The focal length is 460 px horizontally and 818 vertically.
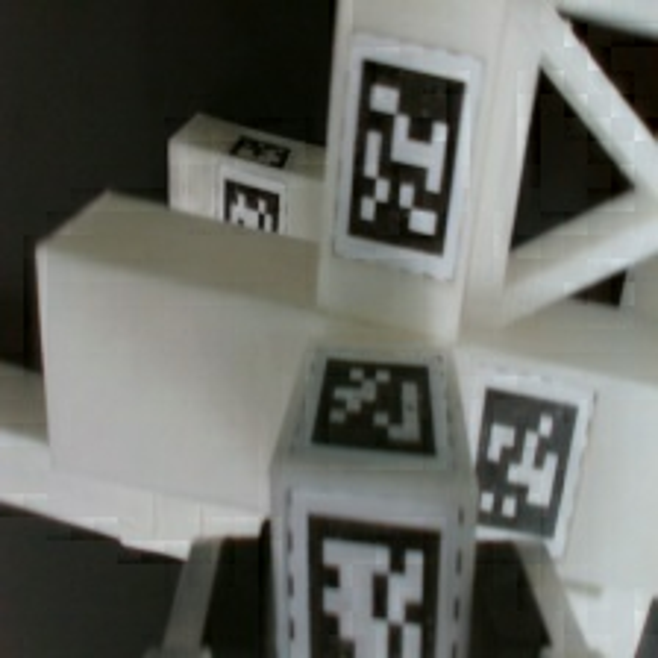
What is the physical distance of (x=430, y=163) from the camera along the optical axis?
98mm

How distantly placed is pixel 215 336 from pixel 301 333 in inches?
0.77

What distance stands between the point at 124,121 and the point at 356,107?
14.2 cm

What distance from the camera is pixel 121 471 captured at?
108 millimetres

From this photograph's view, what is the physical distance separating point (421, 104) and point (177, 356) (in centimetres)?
6.2

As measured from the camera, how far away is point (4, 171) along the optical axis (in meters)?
0.202

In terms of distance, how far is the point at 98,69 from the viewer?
0.197m

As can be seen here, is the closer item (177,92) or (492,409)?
(492,409)

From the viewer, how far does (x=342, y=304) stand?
9.5 centimetres

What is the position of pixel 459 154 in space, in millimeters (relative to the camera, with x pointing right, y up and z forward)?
(26, 20, 98)

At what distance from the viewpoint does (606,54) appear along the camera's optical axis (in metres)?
0.176

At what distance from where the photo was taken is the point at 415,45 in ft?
0.311

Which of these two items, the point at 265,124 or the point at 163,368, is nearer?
the point at 163,368

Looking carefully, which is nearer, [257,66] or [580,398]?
[580,398]

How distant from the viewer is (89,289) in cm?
10.9

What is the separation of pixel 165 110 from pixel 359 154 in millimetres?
129

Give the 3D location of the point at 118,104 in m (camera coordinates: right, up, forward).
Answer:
(-0.092, 0.053, 0.200)

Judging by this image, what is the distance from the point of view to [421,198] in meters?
0.100

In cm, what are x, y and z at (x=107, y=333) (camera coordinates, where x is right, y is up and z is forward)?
(-5.4, -0.1, 11.1)
